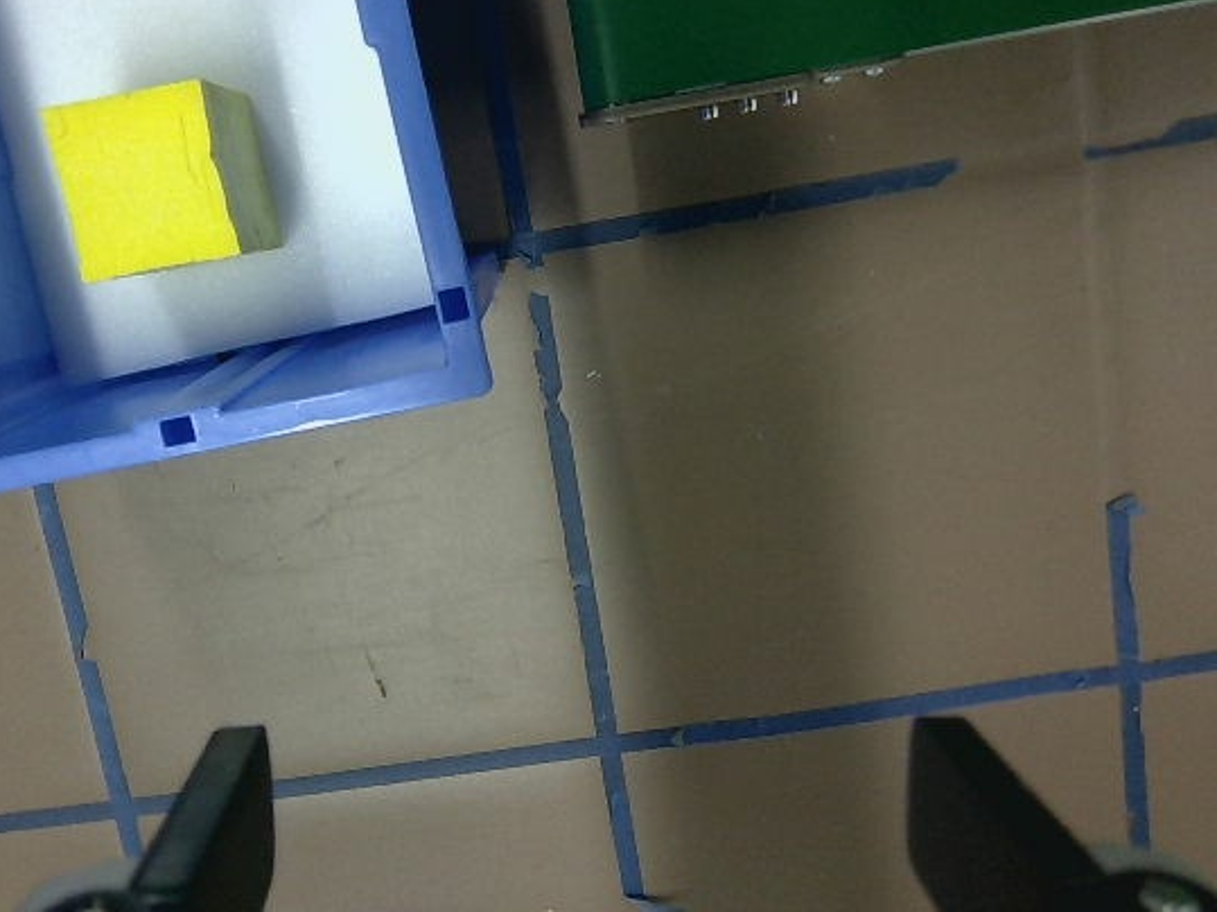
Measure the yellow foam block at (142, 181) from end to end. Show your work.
Physical span ≈ 7.4 cm
Edge pixels: (63, 197), (260, 158)
Apparent span = √((260 − 63)² + (197 − 158)²) = 201 px
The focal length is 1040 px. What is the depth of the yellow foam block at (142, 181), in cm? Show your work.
Distance = focal length × physical span ÷ apparent span = 1040 × 7.4 ÷ 201 = 38.3 cm
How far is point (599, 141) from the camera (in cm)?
44.5
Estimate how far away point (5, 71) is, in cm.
42.1
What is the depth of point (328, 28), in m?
0.41
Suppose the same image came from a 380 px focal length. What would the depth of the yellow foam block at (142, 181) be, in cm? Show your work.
Distance = focal length × physical span ÷ apparent span = 380 × 7.4 ÷ 201 = 14.0 cm
